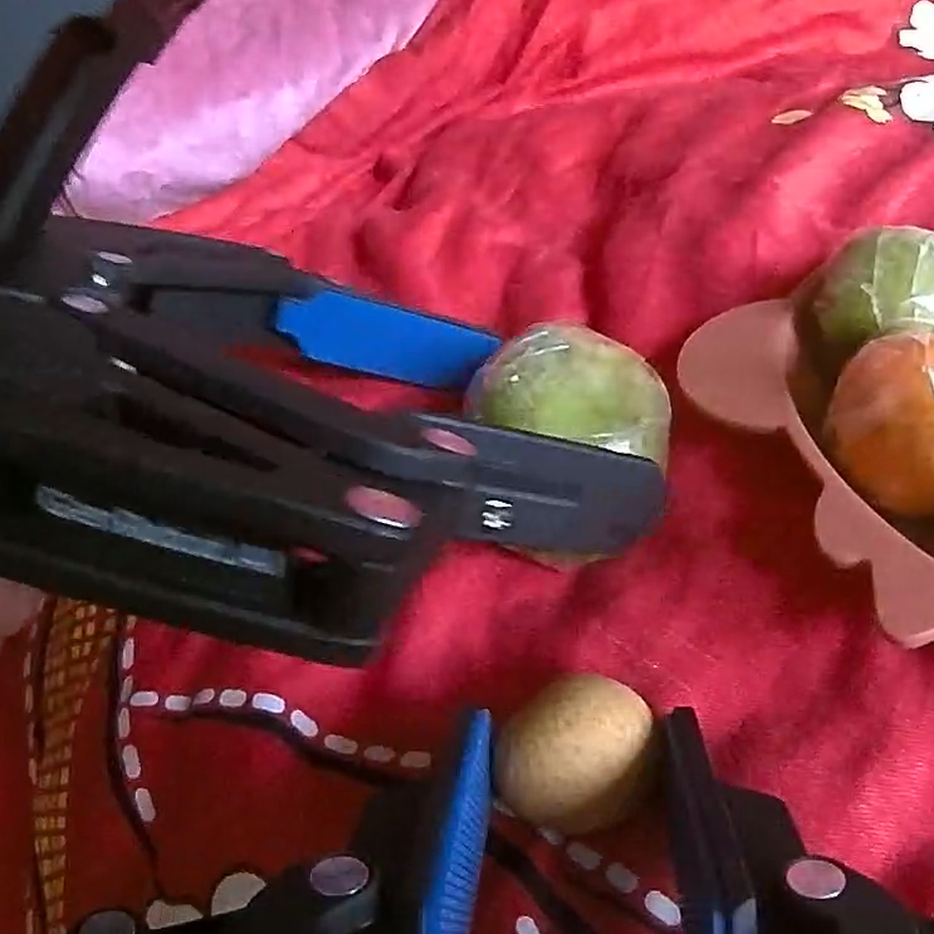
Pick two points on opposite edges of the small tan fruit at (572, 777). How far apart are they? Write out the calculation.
Actual size: about 2.5 cm
Edge pixels: (567, 833), (583, 674)
Apparent size = sqrt((583 - 567)^2 + (833 - 674)^2) = 160 px
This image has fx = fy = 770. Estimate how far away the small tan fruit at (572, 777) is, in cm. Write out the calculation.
Distance from the camera = focal length * actual size / apparent size = 770 * 2.5 / 160 = 12.0 cm
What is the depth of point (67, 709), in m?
0.14
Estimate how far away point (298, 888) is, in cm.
7.4
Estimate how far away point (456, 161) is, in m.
0.30
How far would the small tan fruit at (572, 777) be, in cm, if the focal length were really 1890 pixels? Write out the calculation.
Distance from the camera = focal length * actual size / apparent size = 1890 * 2.5 / 160 = 29.5 cm
